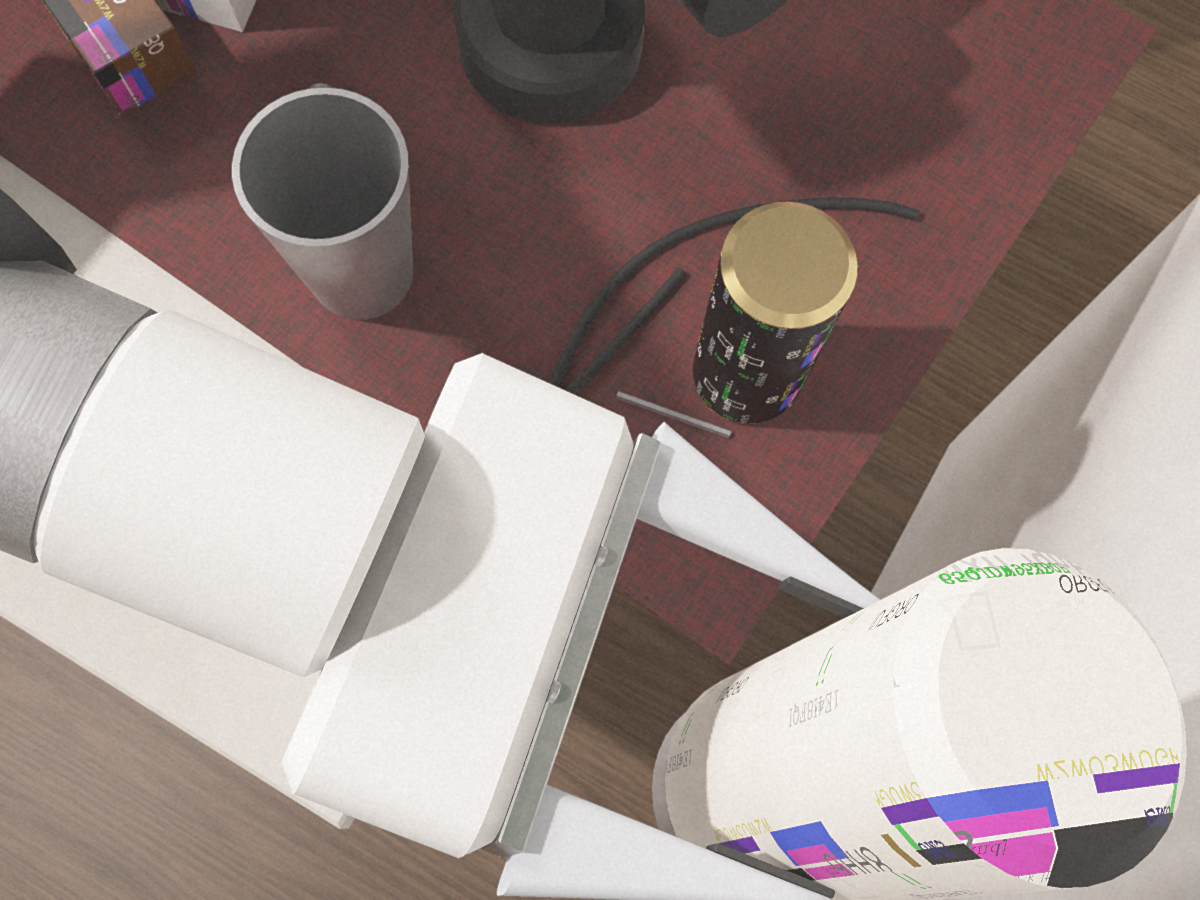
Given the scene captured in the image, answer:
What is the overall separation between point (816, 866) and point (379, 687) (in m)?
0.106

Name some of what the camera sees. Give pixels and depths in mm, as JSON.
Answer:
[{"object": "cup", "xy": [331, 191], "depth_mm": 611}]

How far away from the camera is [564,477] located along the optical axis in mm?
304

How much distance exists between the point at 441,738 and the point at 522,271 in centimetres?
39.7

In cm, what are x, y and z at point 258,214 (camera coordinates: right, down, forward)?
(-14.3, -9.9, 54.6)

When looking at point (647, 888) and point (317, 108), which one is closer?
point (647, 888)

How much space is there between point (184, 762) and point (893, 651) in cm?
112.7

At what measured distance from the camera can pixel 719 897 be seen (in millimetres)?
289

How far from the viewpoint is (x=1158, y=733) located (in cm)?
25.3

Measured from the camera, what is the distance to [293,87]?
0.668 metres

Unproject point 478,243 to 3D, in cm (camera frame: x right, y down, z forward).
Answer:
(-6.0, -10.2, 64.6)

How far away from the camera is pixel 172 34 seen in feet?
2.081

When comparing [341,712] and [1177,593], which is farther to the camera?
[1177,593]

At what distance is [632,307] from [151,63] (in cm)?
26.6

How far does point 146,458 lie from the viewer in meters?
0.258

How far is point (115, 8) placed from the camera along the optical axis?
632 millimetres

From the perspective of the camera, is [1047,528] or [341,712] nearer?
[341,712]

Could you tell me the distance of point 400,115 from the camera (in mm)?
665
